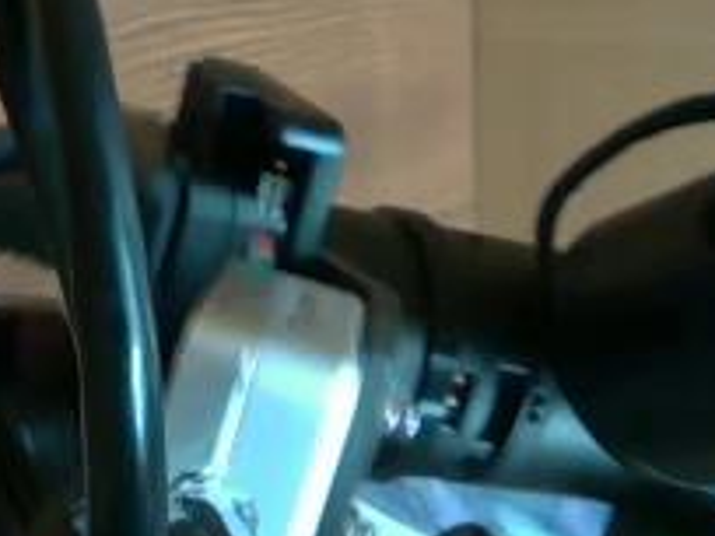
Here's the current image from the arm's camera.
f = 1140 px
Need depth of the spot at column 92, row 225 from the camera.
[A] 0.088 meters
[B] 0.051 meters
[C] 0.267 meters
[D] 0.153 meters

A

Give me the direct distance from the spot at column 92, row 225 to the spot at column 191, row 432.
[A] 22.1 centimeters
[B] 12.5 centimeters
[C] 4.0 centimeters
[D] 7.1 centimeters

D

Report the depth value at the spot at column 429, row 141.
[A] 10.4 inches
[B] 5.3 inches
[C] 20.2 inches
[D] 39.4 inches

D

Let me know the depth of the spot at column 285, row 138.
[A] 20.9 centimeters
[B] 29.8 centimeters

A

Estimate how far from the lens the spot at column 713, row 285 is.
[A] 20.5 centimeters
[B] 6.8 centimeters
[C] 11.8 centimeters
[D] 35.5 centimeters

A

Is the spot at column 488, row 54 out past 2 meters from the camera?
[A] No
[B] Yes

A

